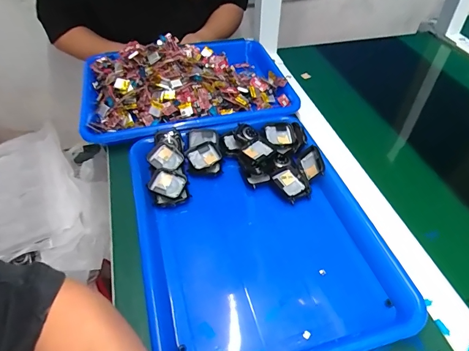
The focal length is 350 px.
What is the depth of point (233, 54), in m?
0.572
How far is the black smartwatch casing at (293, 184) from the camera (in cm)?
45.8
